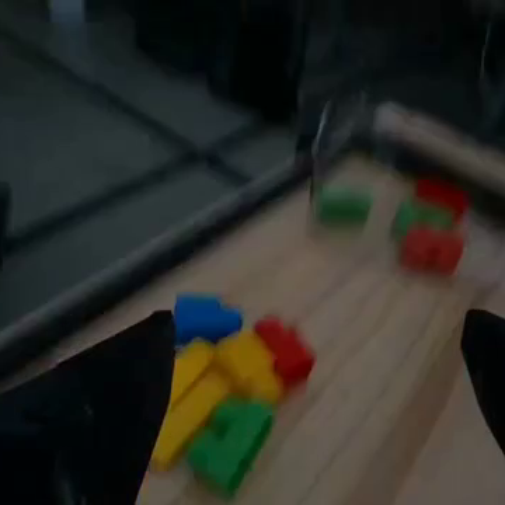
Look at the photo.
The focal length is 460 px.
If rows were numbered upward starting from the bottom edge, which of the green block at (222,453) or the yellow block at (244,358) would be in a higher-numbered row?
the yellow block

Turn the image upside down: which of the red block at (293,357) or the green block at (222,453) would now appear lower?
the red block

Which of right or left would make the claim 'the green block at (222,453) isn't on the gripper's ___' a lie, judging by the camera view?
left

